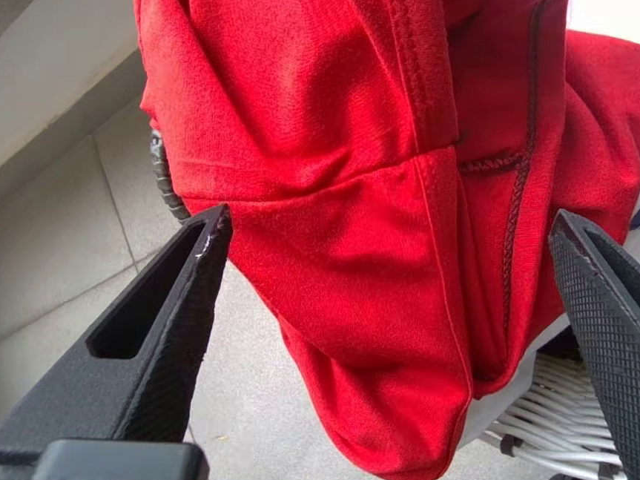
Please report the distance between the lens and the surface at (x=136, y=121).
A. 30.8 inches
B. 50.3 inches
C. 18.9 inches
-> A
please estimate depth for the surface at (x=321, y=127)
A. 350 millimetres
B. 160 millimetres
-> B
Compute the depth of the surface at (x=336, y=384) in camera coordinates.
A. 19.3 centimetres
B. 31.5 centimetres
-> A
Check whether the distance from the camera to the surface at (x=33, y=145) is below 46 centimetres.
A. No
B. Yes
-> A
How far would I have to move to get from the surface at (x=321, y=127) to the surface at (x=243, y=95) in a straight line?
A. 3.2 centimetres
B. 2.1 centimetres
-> A
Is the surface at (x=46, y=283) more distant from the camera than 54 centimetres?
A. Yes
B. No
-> A
